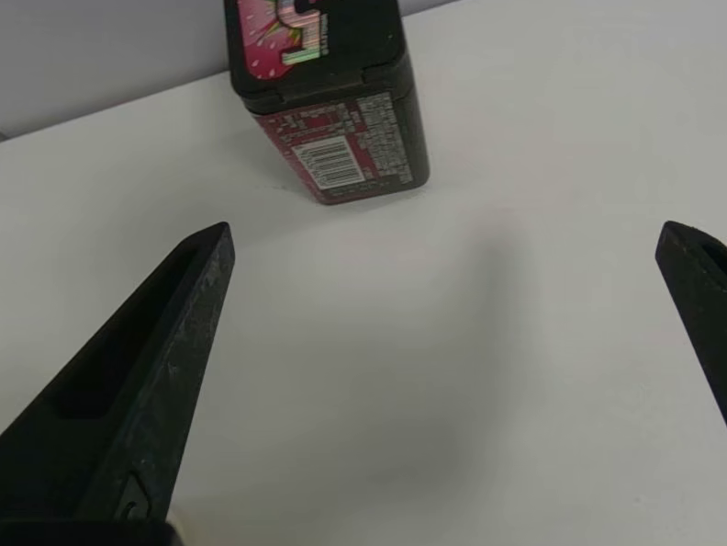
depth of point (240, 437) relative to point (43, 447), how much more
138mm

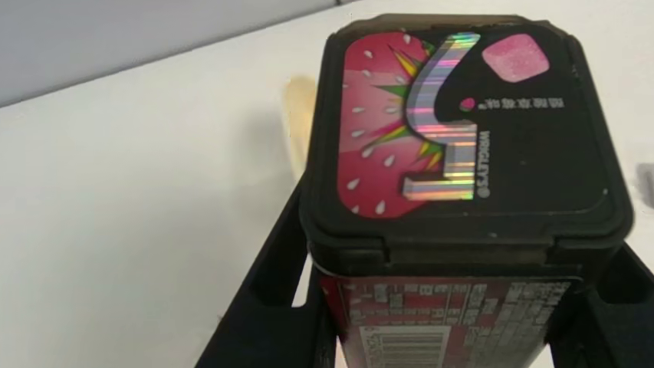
depth of point (169, 238) relative to point (606, 329), how much more
344mm

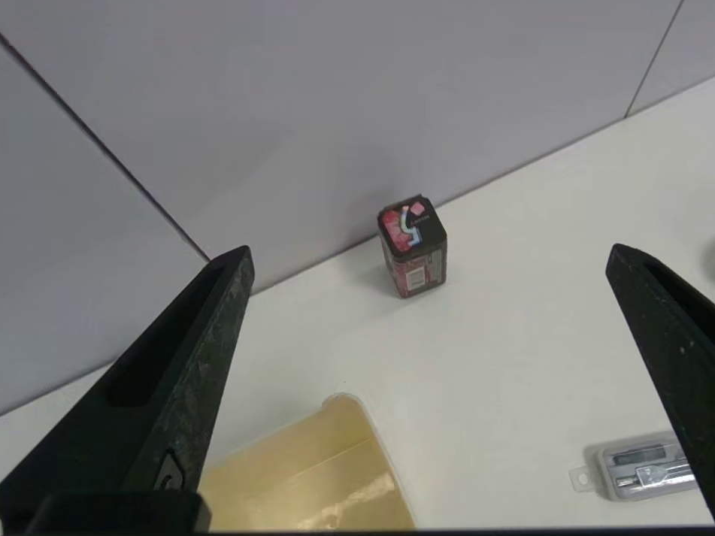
depth of point (443, 348) relative to point (89, 38), how much more
183mm

